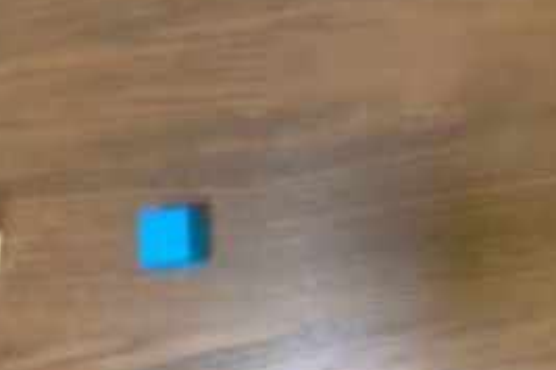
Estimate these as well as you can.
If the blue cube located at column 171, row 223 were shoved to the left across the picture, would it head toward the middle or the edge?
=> The edge
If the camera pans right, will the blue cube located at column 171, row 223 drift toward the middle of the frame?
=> No
